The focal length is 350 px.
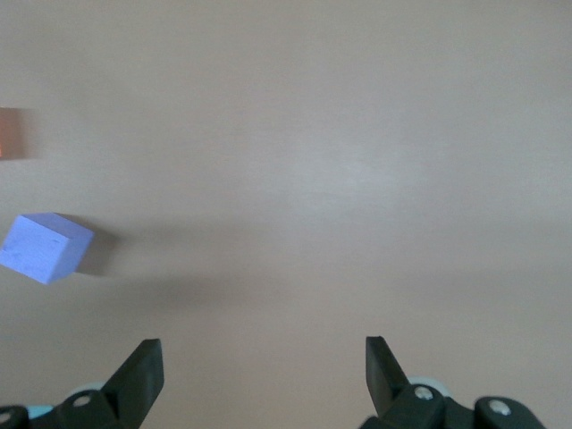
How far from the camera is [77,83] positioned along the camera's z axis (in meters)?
0.437

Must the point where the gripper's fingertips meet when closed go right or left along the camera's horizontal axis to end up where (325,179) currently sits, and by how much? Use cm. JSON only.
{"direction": "right", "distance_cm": 6.2}

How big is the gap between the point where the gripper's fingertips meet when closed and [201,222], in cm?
31.7

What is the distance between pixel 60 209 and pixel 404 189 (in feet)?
1.503

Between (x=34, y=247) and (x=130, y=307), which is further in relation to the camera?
(x=130, y=307)

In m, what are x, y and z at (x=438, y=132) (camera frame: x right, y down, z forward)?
(0.210, -0.116, 0.481)

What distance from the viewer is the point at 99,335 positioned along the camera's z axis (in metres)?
0.453

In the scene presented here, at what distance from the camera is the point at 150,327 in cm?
45.8

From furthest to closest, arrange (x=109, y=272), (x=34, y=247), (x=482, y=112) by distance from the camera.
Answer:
(x=482, y=112)
(x=109, y=272)
(x=34, y=247)

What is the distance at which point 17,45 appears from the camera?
1.407 ft

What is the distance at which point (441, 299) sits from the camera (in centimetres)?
49.2

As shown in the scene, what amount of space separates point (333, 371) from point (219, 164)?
326 mm

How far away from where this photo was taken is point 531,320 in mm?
504

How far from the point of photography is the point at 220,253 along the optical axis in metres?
0.462

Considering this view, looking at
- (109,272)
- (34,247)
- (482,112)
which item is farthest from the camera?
(482,112)

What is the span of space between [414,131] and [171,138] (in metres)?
0.329

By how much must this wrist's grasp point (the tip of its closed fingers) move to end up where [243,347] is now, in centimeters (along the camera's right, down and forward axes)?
(-5.0, 11.9, 30.6)

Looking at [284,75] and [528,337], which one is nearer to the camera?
[284,75]

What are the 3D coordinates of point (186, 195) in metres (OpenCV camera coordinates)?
(-0.134, -0.027, 0.456)

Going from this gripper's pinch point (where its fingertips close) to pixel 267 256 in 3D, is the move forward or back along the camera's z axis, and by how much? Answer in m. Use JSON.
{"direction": "forward", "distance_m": 0.304}

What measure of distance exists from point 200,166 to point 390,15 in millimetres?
329

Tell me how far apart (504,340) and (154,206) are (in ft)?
1.747

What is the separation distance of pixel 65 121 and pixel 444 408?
50.5 centimetres

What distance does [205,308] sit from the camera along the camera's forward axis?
463 mm

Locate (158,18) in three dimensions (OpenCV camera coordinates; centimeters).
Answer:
(-16.7, -25.5, 44.2)

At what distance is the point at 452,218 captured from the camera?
488 millimetres

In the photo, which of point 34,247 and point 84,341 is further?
point 84,341
